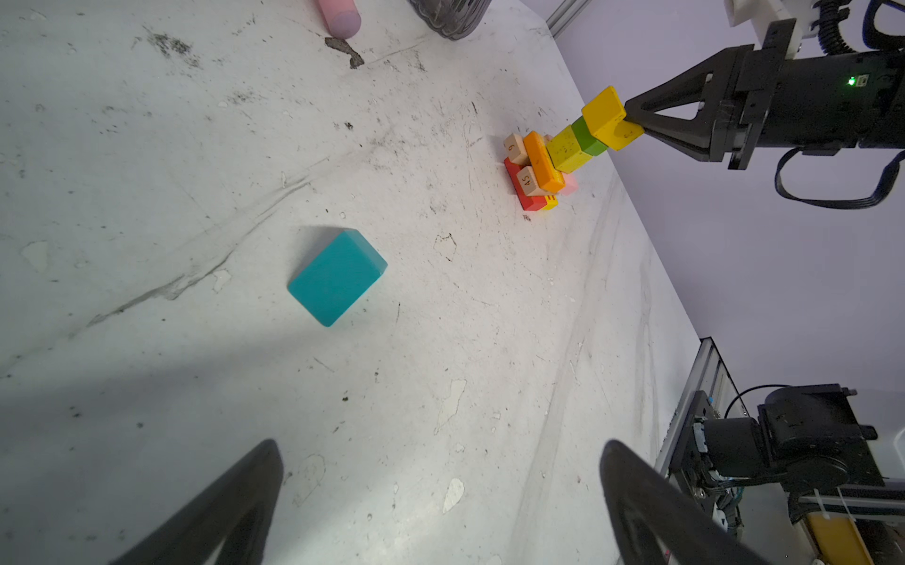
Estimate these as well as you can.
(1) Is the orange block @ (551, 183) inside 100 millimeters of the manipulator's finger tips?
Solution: Nope
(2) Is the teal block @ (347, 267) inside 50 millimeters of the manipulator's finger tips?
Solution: Nope
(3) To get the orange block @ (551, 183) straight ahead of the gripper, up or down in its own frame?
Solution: Up
